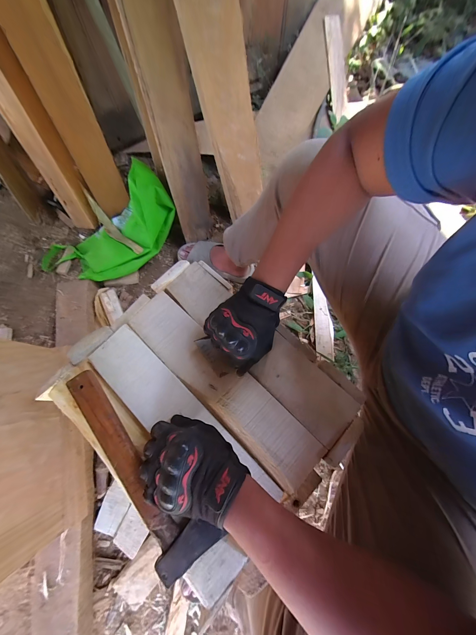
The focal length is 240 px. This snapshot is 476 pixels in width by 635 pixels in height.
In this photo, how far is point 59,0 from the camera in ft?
2.609

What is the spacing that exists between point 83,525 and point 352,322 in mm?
864

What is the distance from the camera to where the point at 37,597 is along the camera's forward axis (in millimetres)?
594

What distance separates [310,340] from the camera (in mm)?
793

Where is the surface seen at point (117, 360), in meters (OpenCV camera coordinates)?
(-0.215, 0.076, 0.424)

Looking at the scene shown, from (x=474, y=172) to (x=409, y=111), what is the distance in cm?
9.3

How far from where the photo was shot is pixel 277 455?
1.230 feet

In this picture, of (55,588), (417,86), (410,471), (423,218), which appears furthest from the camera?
(55,588)

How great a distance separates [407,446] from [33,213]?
1441 mm

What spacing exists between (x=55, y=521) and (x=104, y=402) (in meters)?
0.442

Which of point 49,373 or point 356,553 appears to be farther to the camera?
point 49,373

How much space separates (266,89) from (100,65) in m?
0.682

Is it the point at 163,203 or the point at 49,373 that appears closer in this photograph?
the point at 49,373

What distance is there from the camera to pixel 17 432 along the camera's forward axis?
0.519 metres

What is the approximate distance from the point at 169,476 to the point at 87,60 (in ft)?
4.827

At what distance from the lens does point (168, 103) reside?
65.2 cm

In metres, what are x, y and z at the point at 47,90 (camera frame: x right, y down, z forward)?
(-0.520, -0.621, 0.651)

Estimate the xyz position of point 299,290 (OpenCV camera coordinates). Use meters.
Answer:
(0.219, -0.096, 0.853)

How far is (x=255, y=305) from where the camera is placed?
1.178ft

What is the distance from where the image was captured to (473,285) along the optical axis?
219mm

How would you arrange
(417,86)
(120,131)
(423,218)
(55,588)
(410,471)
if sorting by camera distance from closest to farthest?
1. (417,86)
2. (410,471)
3. (423,218)
4. (55,588)
5. (120,131)

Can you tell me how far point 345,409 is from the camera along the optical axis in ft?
1.283

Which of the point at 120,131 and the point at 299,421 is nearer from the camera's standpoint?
the point at 299,421
